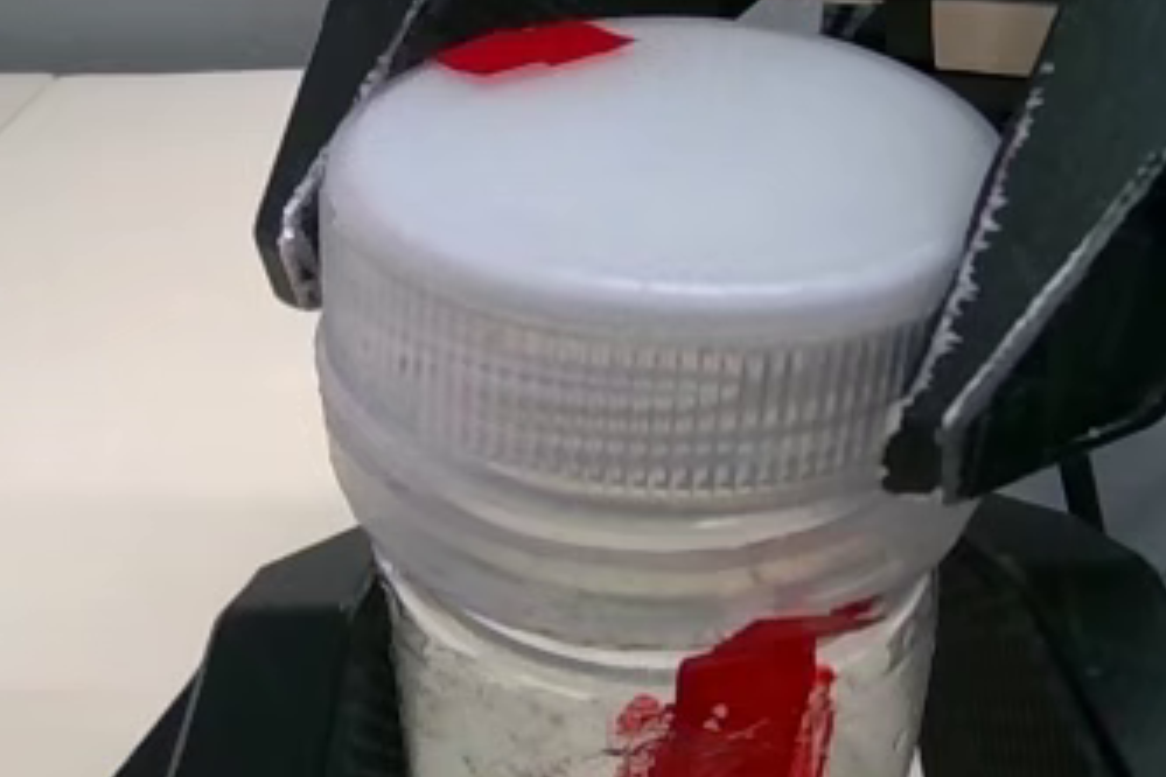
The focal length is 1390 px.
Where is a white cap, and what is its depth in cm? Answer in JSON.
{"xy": [642, 260], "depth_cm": 6.1}
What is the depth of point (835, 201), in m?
0.069
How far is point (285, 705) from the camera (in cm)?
6.8
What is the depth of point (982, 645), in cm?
7.4
